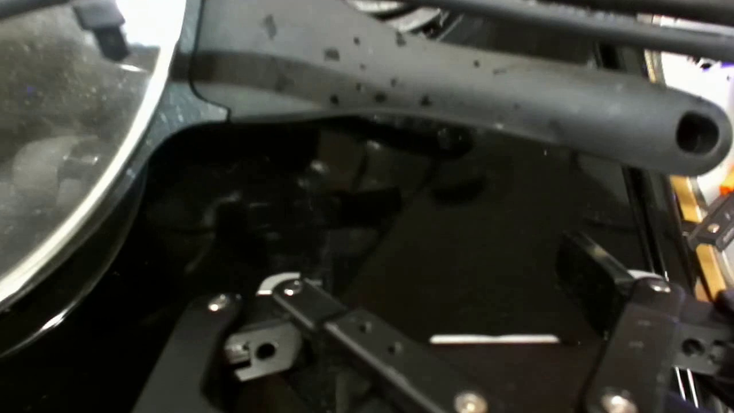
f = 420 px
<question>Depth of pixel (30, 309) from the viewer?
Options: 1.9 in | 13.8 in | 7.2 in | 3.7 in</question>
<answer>7.2 in</answer>
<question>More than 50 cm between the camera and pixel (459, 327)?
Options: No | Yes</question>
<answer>No</answer>
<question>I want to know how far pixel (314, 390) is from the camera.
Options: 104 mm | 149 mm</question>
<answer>104 mm</answer>
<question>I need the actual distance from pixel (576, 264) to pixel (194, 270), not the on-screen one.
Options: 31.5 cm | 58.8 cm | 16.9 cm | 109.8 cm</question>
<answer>16.9 cm</answer>
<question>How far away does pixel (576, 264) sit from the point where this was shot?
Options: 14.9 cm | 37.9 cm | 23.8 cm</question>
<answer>14.9 cm</answer>
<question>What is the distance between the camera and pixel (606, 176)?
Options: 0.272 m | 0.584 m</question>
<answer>0.272 m</answer>
